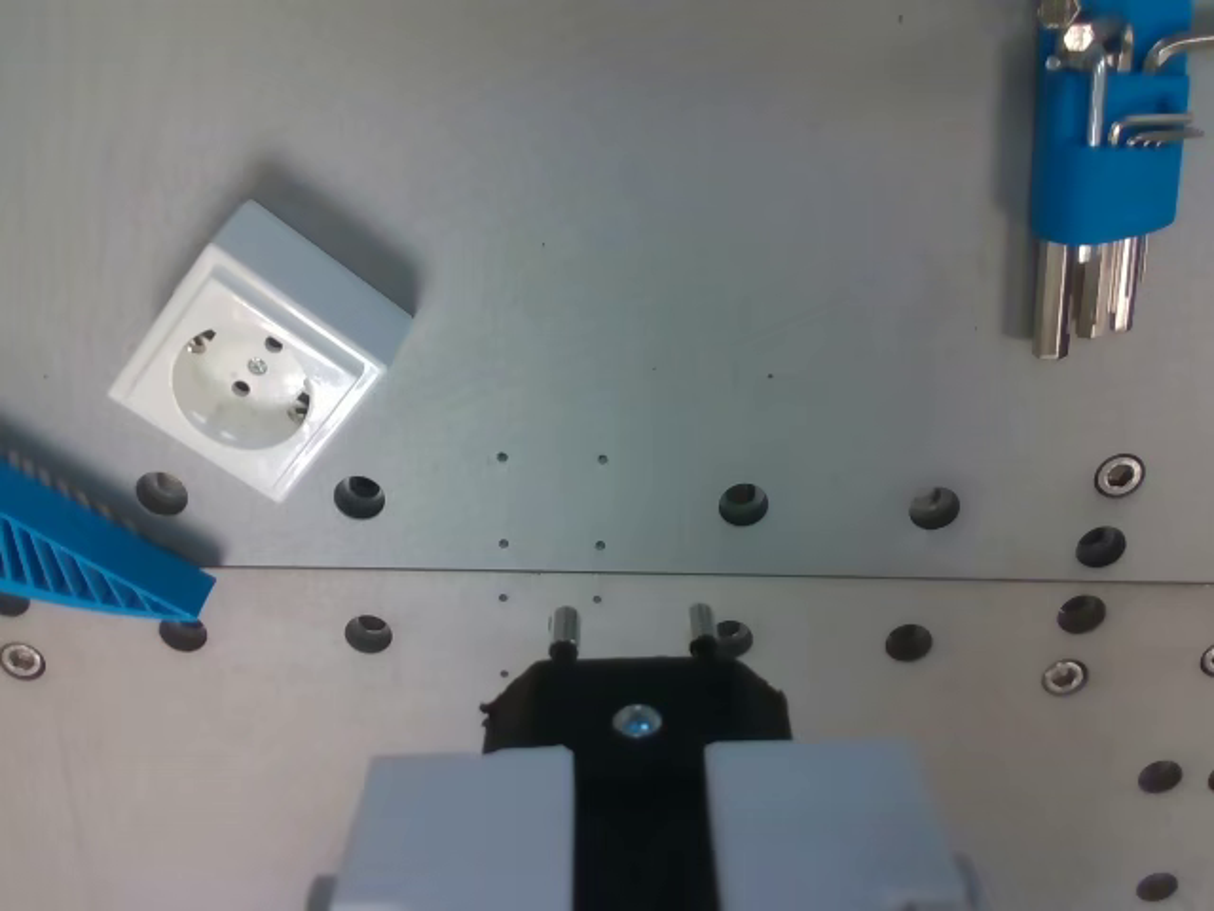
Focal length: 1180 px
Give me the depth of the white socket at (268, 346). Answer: 357 millimeters.
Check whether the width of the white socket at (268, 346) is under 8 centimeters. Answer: Yes
